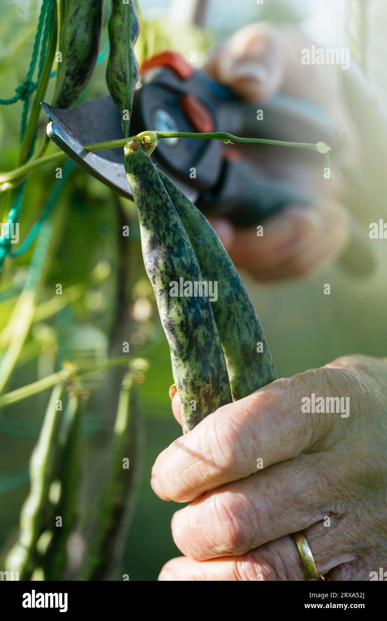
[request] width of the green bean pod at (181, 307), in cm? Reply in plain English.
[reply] From the image, the width of the green bean pod at (181, 307) is estimated at 1.3 centimeters.
